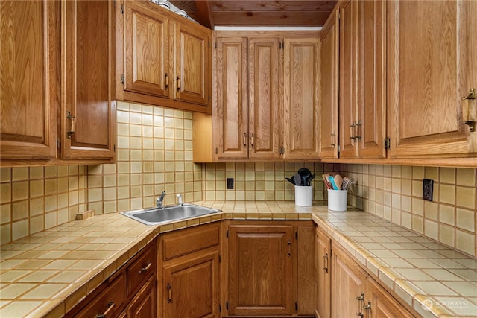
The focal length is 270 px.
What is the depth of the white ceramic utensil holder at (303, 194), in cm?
221.3
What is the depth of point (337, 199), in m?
2.00
